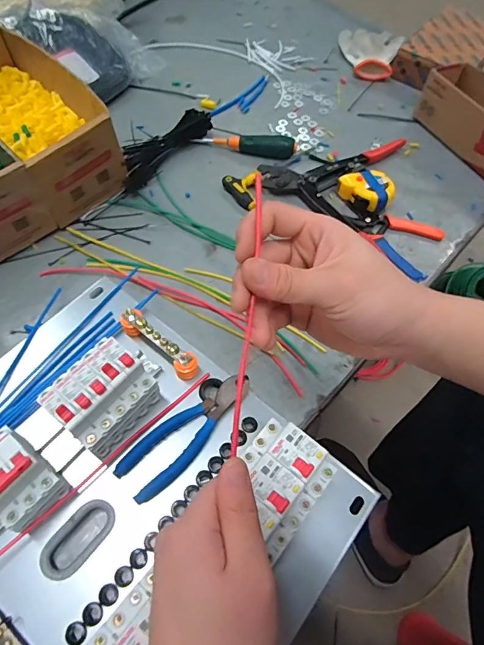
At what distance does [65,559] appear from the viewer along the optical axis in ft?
1.282

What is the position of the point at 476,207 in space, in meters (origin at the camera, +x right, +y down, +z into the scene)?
(0.369, -0.180, 0.672)

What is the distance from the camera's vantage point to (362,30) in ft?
2.967

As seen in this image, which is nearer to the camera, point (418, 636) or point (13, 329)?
point (13, 329)

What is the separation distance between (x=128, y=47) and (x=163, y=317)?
1.948 feet

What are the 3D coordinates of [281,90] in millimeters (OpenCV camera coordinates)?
(74, -437, 806)

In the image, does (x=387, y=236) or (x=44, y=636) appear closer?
(x=44, y=636)

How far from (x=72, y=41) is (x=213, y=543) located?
2.770 ft

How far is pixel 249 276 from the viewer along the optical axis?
266 millimetres

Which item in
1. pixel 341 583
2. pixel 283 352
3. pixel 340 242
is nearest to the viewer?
pixel 340 242

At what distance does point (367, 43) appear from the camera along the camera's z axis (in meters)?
0.871

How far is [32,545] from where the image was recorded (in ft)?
1.265

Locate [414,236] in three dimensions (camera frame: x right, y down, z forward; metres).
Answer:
(0.254, -0.127, 0.631)

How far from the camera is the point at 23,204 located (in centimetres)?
53.8

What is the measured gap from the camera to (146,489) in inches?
16.12

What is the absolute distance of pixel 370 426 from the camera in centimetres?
94.1

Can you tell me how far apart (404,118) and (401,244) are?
0.314 m

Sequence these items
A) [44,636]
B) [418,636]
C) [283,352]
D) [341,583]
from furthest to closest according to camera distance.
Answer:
[341,583] > [418,636] > [283,352] > [44,636]

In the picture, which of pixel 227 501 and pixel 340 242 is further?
pixel 340 242

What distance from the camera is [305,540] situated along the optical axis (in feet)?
1.352

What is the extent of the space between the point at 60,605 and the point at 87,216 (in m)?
0.475

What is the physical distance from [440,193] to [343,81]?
324 mm

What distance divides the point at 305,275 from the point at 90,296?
341 millimetres
